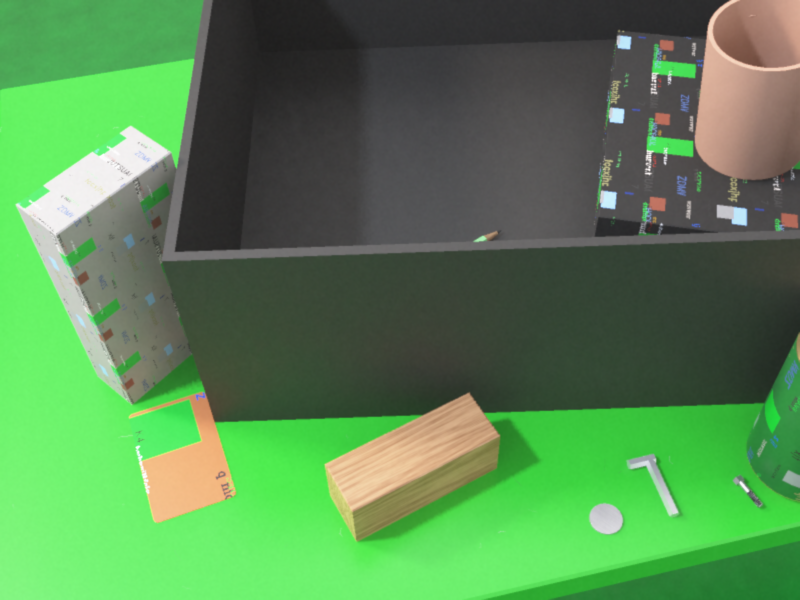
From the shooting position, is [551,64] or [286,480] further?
[551,64]

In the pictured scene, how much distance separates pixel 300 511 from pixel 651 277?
26.3cm

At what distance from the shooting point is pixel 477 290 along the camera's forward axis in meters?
0.57

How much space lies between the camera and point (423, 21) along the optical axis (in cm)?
89.3

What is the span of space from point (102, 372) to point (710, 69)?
0.47 m

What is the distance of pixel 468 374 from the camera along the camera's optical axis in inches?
25.06

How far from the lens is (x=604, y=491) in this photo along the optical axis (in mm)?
636

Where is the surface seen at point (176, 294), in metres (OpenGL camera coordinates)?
(-0.127, 0.003, -0.564)

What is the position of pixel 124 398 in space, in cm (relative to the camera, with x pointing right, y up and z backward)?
(-19.1, -6.8, -68.7)

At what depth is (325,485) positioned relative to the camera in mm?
644

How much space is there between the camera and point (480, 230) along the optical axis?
0.77 m

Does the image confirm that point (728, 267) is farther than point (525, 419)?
No

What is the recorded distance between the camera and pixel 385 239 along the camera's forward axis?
77.0 cm

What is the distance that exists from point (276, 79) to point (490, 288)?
410 millimetres

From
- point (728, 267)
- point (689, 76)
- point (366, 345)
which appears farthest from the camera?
point (689, 76)

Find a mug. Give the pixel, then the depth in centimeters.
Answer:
(749,97), 66.9 centimeters

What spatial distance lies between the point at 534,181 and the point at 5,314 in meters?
0.42

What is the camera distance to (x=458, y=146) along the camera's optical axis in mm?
831

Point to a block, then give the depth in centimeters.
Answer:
[412, 466], 60.2 centimeters
